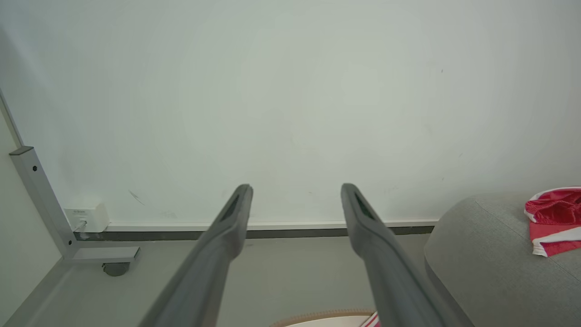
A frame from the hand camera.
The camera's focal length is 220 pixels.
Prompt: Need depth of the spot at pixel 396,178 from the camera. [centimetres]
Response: 75.7 cm.

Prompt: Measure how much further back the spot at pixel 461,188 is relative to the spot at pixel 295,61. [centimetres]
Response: 26.0 cm.

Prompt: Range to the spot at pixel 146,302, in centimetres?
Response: 55.2 cm.

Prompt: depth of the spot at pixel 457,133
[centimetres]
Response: 69.9 cm.

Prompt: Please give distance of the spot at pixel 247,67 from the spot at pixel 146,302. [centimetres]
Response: 65.3 cm.

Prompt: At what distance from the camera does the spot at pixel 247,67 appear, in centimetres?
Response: 54.7 cm.

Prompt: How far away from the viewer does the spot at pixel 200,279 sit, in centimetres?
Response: 6.2 cm.

